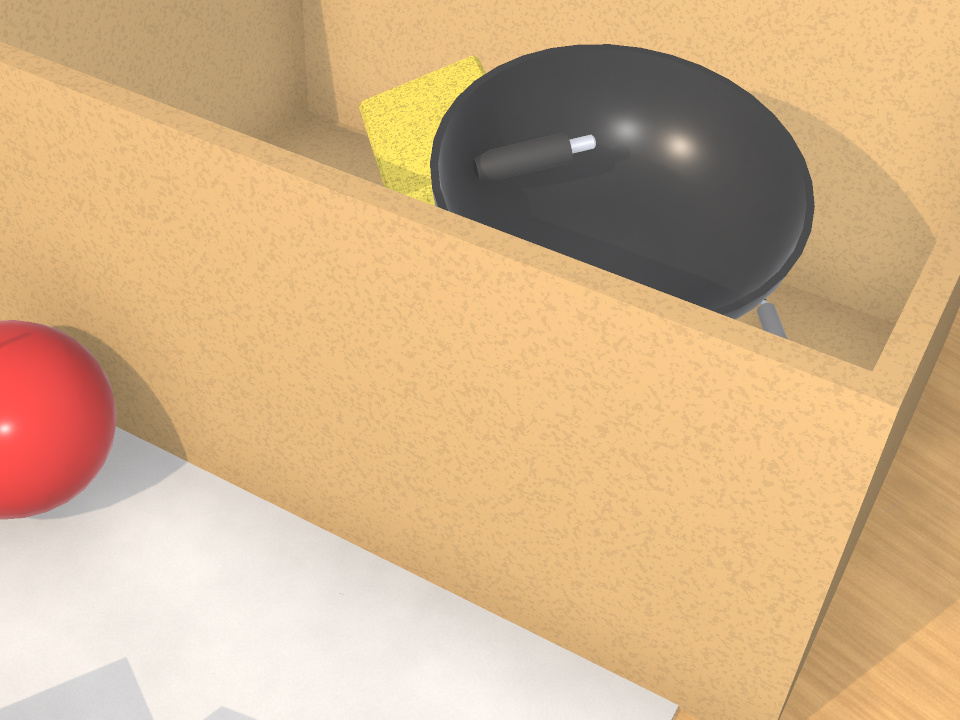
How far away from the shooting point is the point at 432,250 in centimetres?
37.2

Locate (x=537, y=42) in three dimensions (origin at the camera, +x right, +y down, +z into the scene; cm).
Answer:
(2.8, -15.6, 61.4)

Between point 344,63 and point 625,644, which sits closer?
point 625,644

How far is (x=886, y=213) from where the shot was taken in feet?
1.881

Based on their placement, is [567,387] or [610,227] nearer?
[567,387]

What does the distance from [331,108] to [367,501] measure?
314 mm

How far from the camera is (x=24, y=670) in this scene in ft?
1.453

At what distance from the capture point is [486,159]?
0.476 metres

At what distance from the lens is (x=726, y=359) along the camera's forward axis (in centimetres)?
34.0

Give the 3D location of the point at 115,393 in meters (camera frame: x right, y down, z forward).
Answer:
(-0.151, 0.014, 0.516)

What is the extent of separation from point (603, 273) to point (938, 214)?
0.270 metres

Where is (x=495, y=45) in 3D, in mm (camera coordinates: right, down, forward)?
(8, -158, 628)

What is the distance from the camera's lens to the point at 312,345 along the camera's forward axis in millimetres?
429

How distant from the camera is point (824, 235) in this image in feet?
1.957

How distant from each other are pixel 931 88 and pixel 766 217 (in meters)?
0.114

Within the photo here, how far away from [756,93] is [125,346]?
301 mm

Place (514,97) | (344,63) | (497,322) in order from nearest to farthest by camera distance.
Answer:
1. (497,322)
2. (514,97)
3. (344,63)

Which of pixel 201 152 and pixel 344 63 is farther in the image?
pixel 344 63

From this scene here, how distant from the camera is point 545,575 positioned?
0.440 meters

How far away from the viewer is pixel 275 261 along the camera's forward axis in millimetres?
413

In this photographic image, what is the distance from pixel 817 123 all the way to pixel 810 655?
0.240 meters

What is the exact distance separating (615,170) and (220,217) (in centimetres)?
17.3

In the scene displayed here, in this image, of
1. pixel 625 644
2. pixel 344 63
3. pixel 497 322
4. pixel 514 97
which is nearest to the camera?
pixel 497 322
